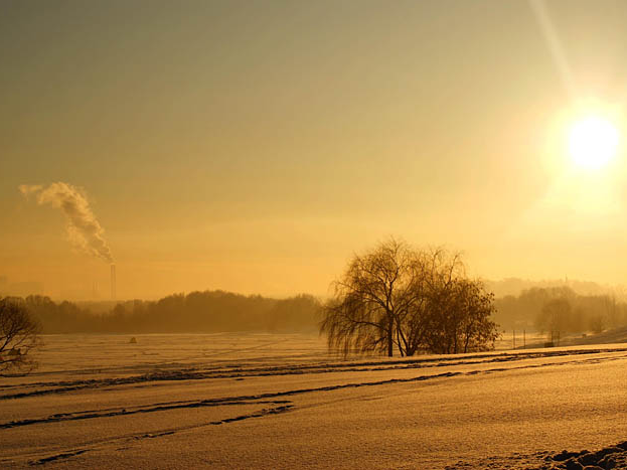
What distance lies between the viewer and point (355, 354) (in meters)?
30.4

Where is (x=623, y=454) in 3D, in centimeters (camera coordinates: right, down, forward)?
(207, 146, 380)

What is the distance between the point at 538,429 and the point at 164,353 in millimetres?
63841

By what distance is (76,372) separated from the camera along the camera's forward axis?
634 inches

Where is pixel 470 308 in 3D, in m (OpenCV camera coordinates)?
(8.02, 3.76, 29.26)

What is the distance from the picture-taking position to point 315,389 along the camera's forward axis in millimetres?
8539

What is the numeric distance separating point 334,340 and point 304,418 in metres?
24.2

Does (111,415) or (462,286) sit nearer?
(111,415)

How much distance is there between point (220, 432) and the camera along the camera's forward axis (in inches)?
213

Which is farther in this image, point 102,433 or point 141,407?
point 141,407

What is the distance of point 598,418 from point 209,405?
4628 millimetres

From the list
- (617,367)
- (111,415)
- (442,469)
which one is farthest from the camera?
(617,367)

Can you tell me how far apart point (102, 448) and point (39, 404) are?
436cm

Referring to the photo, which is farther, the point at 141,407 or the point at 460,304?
the point at 460,304

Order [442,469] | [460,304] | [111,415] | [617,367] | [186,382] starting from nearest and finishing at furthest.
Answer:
[442,469]
[111,415]
[617,367]
[186,382]
[460,304]

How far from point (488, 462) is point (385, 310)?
25.8 meters

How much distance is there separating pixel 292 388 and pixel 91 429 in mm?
3355

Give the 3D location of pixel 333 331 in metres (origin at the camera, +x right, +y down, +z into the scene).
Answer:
(1.03, 4.94, 29.39)

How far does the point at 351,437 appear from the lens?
482 cm

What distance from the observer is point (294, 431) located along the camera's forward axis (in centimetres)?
522

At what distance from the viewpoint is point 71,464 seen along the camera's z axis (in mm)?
4492

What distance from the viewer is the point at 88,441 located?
17.9 feet

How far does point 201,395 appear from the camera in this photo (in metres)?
8.65
